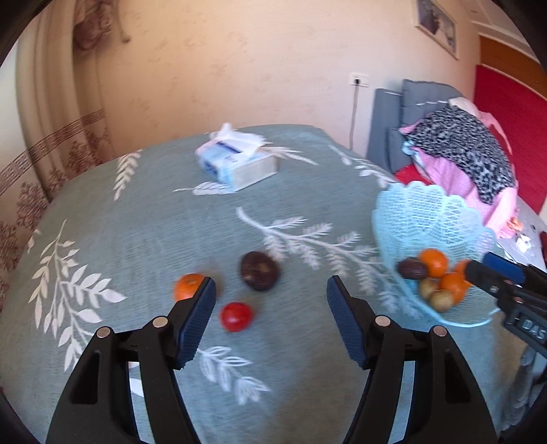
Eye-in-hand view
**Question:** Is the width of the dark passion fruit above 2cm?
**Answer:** Yes.

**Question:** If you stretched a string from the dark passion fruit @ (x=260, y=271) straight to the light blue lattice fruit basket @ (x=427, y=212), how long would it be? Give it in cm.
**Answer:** 25.9cm.

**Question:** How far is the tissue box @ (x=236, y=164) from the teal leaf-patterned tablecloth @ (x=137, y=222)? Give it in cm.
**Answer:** 17.8cm.

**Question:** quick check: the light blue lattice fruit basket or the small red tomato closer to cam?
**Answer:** The small red tomato.

